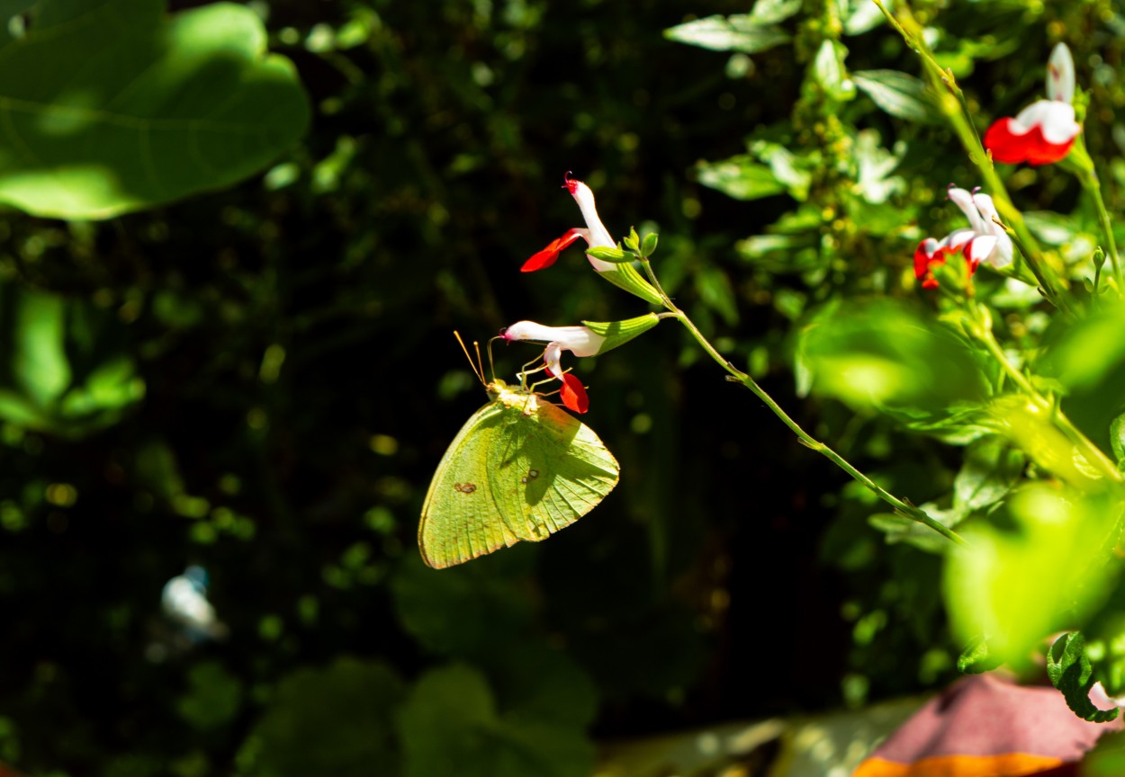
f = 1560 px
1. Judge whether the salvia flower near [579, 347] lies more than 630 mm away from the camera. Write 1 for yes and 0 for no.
0
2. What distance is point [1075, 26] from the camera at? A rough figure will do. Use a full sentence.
In camera coordinates, point [1075, 26] has a depth of 426 mm.
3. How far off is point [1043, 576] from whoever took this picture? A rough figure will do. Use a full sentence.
Point [1043, 576] sits 181 mm from the camera.
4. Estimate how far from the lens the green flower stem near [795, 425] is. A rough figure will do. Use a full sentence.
The depth of the green flower stem near [795, 425] is 253 mm.
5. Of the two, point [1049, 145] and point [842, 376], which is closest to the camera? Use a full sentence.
Between point [1049, 145] and point [842, 376], the one closer to the camera is point [842, 376].
